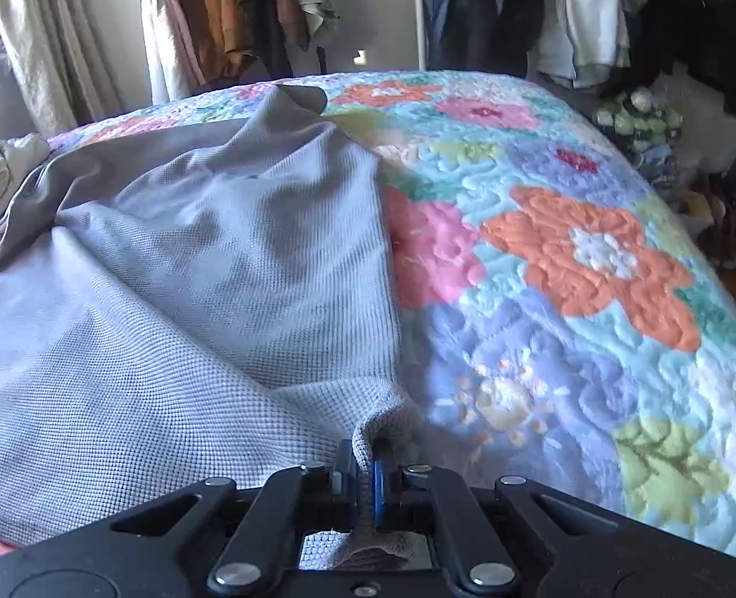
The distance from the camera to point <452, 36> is 92.7 centimetres.
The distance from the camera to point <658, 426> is 17.9 centimetres.
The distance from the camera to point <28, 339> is 28.0 centimetres.
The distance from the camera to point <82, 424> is 21.6 centimetres.
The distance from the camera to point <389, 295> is 26.4 centimetres.
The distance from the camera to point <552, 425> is 19.1 centimetres.
